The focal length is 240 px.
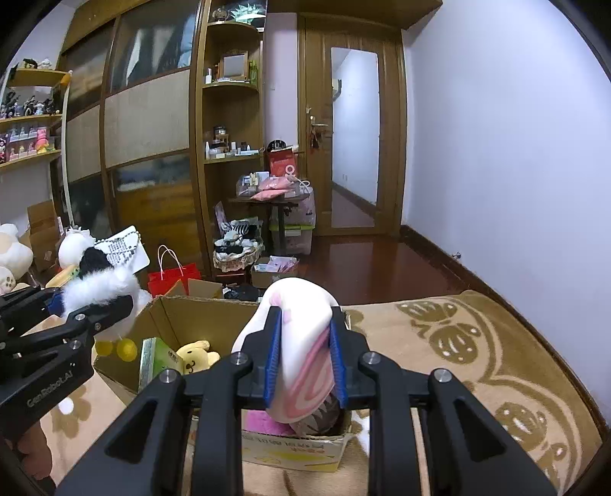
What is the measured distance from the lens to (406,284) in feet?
4.42

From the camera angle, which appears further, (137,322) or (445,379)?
(137,322)

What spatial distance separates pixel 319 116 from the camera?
1.60 meters

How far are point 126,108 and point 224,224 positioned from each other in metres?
1.00

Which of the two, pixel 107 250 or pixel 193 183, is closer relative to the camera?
pixel 107 250

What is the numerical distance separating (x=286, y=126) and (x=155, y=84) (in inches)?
39.85

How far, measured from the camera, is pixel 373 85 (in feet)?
4.99

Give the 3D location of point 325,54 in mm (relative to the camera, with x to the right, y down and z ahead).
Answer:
(165, -1574, 1368)

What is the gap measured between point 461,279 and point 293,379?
5.073ft

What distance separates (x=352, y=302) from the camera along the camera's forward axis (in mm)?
1208

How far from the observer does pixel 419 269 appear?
1510 mm

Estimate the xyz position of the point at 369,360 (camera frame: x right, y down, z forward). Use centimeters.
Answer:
(2.3, 3.8, 7.4)

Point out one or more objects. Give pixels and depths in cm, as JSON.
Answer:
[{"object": "pink-and-white plush", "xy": [302, 350], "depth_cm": 9.6}, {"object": "open cardboard box", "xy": [183, 316], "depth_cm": 27.3}, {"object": "yellow plush", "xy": [196, 357], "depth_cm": 24.5}, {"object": "wooden door", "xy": [353, 133], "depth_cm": 170.7}, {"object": "red paper bag", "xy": [174, 278], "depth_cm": 82.1}]

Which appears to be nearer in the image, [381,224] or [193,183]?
[193,183]

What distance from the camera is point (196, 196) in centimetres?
116.7

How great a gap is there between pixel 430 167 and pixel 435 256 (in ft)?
2.22

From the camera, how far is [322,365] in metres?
0.10

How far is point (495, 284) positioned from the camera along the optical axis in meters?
0.98
